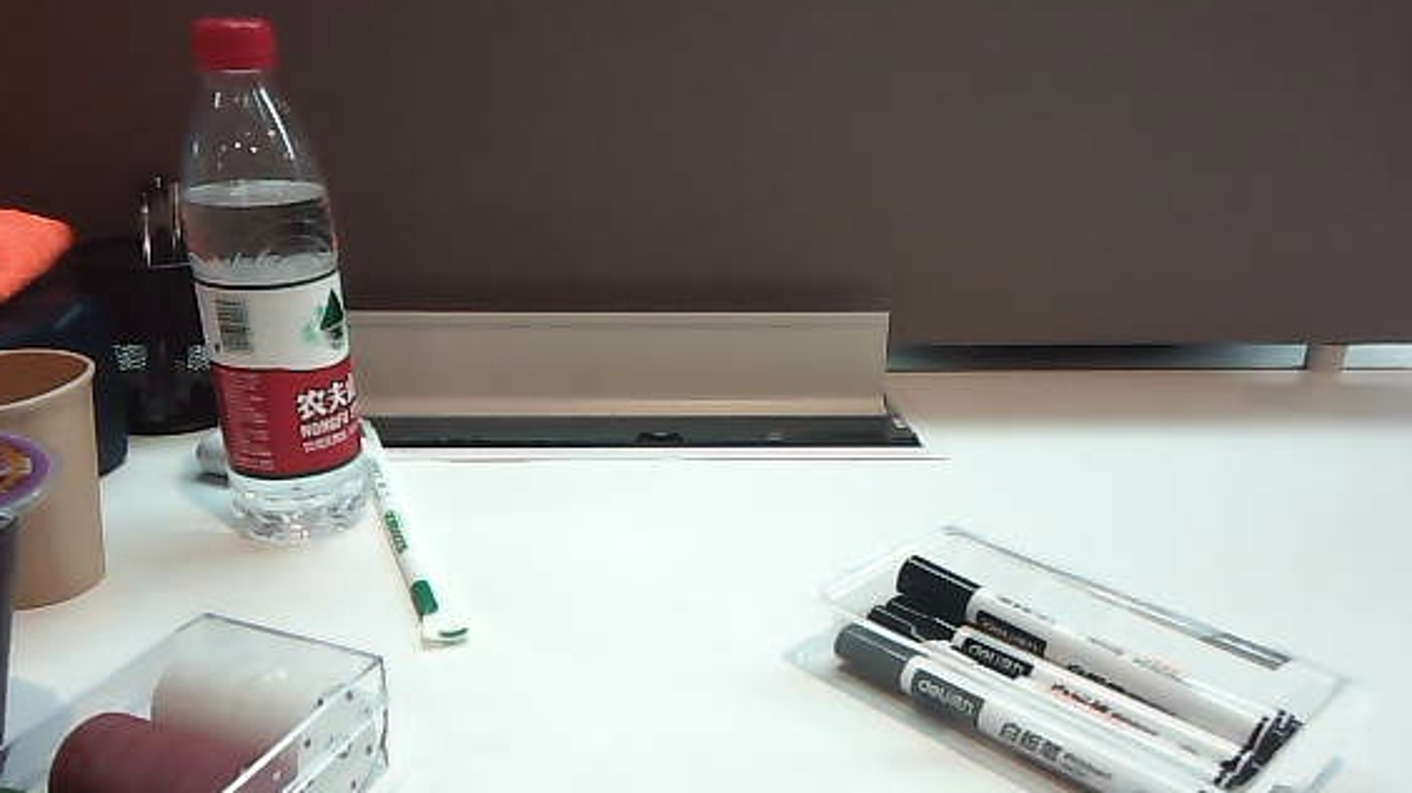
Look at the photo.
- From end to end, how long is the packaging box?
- 6.5 inches.
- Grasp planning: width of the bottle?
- 2.3 inches.
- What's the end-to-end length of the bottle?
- 8.8 inches.
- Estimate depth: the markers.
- 15.6 inches.
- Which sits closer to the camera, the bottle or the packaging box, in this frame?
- The packaging box.
